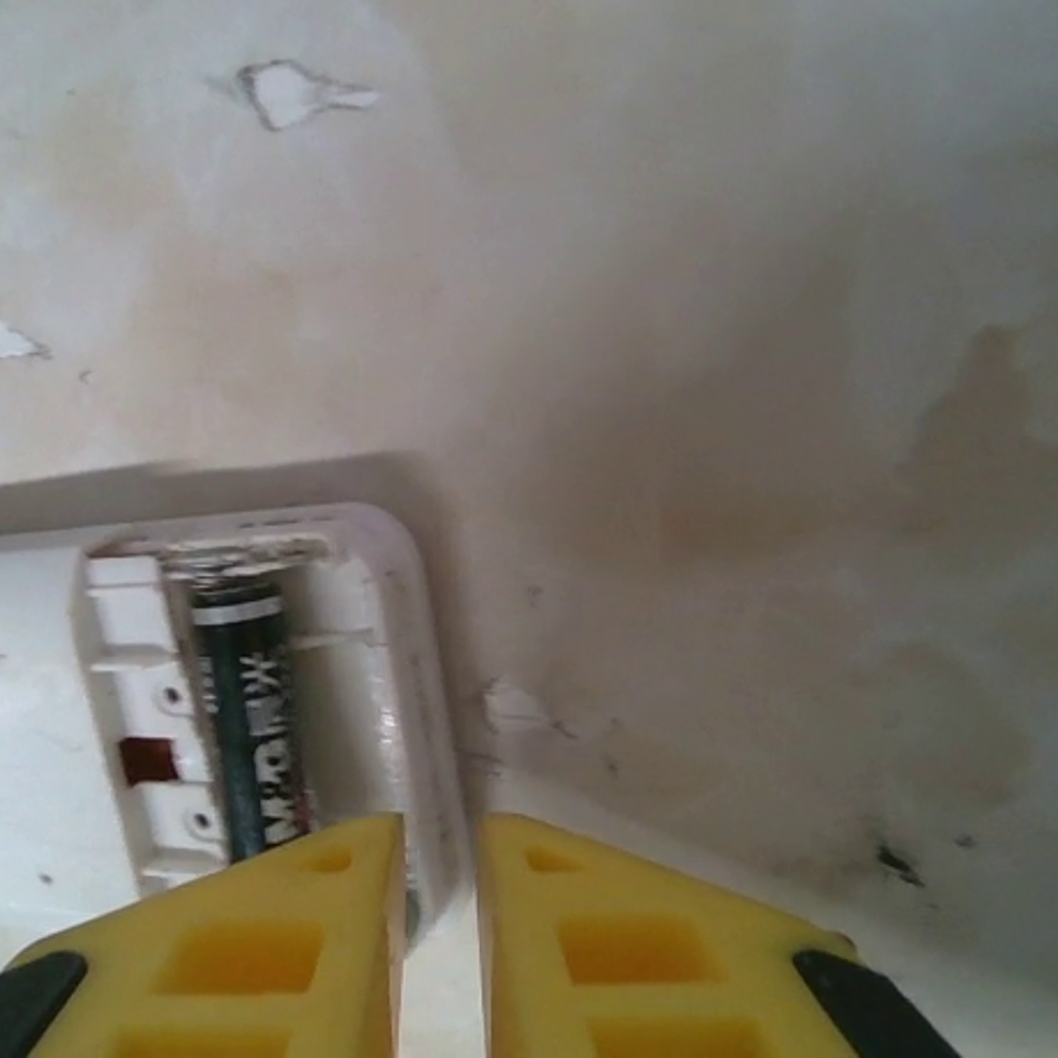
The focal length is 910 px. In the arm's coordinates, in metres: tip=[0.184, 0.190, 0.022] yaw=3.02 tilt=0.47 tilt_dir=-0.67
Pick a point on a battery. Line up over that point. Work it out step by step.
Battery: pixel (238, 614)
Where the gripper would land: (491, 790)
Offset right in the image ~ -0.025 m
Offset up in the image ~ 0.022 m
Image right, in the arm's axes = (cos(yaw), sin(yaw)) = (cos(3.02), sin(3.02)) = (-0.993, 0.121)
Image up, in the arm's axes = (-sin(yaw), cos(yaw)) = (-0.121, -0.993)
Move = offset right * image right + offset up * image up = -0.025 * (-0.993, 0.121) + 0.022 * (-0.121, -0.993) = (0.022, -0.025) m
New position = tip + move = (0.184, 0.190) + (0.022, -0.025) = (0.206, 0.165) m
Length of the move = sqrt(0.022**2 + (-0.025)**2) = 0.033 m
Lined up before the move (within 0.02 m)? 0.033 >= 0.02, so no
